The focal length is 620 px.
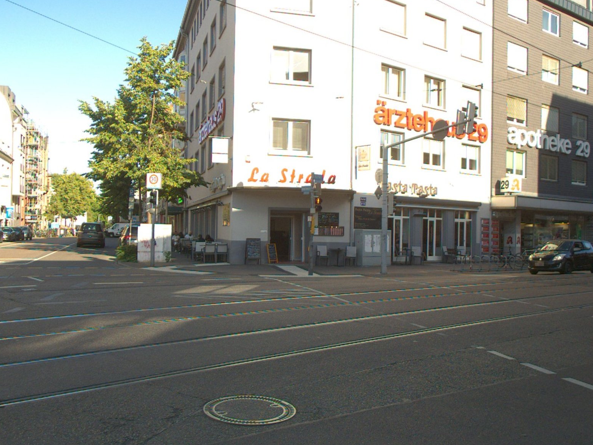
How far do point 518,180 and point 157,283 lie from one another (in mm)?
25271

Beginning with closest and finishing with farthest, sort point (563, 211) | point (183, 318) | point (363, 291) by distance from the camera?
point (183, 318) < point (363, 291) < point (563, 211)

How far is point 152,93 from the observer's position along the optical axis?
3050 cm

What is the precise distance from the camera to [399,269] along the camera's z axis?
27.4 metres

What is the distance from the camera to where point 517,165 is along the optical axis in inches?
1497

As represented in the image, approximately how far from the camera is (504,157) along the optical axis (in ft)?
121

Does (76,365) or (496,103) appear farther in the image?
(496,103)

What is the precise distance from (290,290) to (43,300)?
6.13 m

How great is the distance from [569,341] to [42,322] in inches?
310

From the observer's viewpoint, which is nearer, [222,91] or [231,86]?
[231,86]

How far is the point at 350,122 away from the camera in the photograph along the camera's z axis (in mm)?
28796

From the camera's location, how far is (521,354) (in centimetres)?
789

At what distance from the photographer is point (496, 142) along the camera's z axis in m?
36.5

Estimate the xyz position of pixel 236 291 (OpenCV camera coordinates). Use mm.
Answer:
(-1477, 1612, 15107)

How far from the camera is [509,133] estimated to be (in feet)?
122

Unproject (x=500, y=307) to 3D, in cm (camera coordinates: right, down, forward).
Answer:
(423, 167, 1293)

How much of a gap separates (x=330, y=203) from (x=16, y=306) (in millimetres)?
18749

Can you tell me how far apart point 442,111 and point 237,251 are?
13882 millimetres

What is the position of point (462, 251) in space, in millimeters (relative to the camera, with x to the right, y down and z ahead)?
(9075, 1505, 33958)

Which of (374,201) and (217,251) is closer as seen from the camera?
(217,251)

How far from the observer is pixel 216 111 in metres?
32.3

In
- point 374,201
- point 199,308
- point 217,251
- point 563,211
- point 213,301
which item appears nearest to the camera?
point 199,308

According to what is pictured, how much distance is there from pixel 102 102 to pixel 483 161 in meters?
21.2
